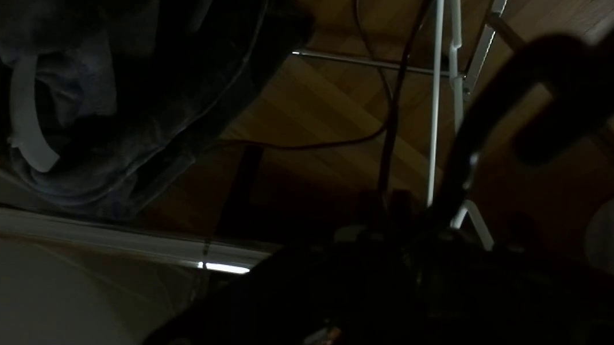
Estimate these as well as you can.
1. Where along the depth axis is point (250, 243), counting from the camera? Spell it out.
twenty-seven centimetres
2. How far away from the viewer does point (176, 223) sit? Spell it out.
one hundred forty-two centimetres
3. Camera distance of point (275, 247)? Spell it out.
twenty-seven centimetres
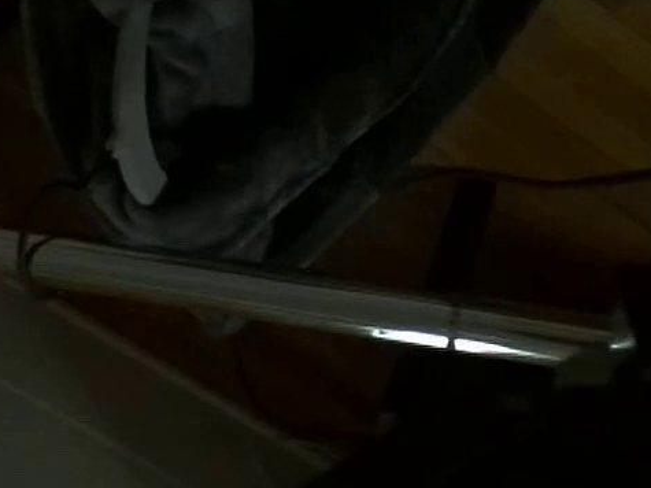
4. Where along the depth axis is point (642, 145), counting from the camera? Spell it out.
one hundred twenty centimetres
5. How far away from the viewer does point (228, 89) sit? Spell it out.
fifty-six centimetres
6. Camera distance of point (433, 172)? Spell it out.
one hundred thirty centimetres
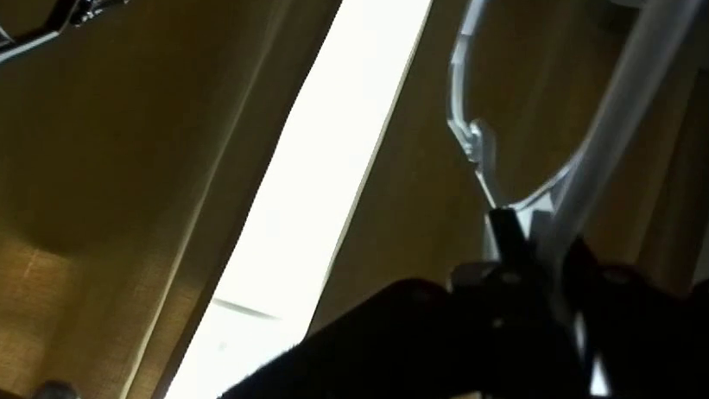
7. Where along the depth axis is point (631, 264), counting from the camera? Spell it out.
one hundred twenty-nine centimetres
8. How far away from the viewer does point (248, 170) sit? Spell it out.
ninety-nine centimetres
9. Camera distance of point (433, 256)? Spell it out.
one hundred fourteen centimetres
